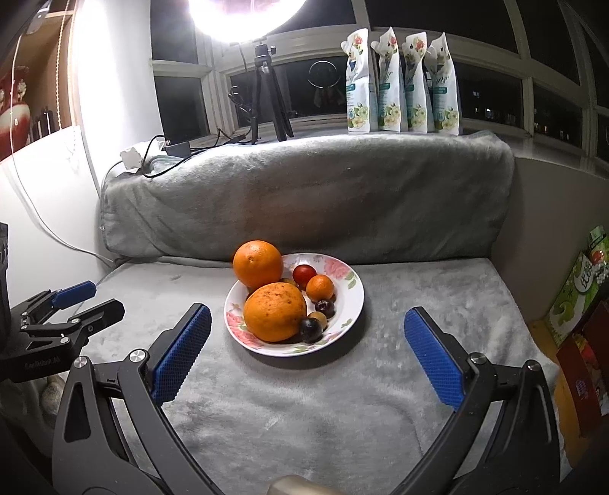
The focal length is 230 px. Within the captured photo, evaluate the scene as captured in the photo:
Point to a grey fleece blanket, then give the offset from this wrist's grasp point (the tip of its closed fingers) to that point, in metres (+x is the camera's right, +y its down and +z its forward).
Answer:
[342, 399], offset (0.034, 0.117, 0.058)

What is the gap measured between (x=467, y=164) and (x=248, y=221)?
33.2cm

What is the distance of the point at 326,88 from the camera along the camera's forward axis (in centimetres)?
100.0

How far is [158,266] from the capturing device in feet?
1.443

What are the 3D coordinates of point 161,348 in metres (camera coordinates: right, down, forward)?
(-0.055, 0.041, 0.070)

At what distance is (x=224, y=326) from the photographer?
29.1 centimetres

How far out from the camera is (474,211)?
0.933 ft

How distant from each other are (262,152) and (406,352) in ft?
1.032

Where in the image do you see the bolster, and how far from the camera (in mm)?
(304, 198), 322 mm

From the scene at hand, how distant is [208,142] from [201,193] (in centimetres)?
65.2

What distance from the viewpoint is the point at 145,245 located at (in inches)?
17.40

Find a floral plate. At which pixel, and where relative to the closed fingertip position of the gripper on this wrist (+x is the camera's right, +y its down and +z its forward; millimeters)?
[351, 284], offset (58, 20, 166)

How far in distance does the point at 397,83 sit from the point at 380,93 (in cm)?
5.1

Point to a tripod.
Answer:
(270, 89)

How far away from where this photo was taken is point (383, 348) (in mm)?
231

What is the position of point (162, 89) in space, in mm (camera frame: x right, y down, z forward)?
(-552, -583, 635)

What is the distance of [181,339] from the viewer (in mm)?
78

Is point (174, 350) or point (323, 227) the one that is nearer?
point (174, 350)

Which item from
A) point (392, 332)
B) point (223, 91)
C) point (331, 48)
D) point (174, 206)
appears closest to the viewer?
point (392, 332)

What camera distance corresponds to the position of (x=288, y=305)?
0.239 meters

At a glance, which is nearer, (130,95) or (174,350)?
(174,350)
